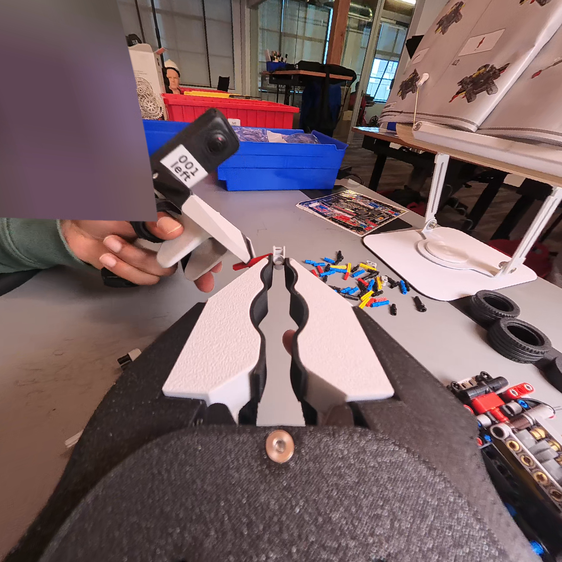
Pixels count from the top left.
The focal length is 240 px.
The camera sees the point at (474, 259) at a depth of 14.5 in.
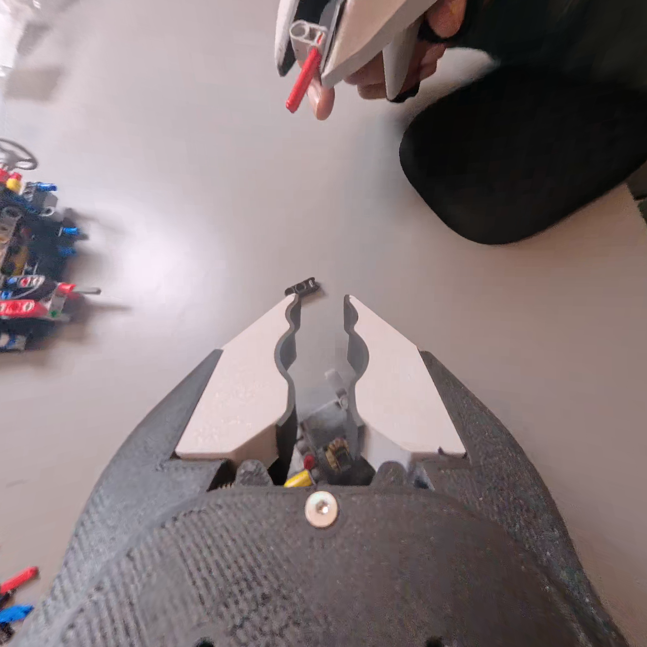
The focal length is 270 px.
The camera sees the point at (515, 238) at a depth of 7.6 in.
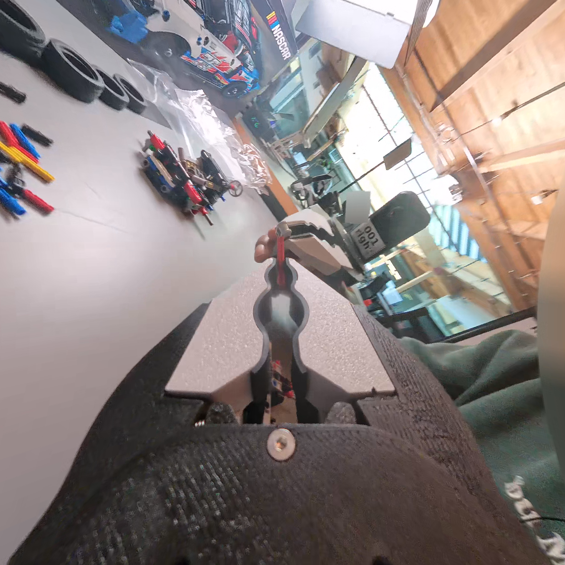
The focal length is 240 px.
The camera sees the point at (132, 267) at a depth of 7.0 in.
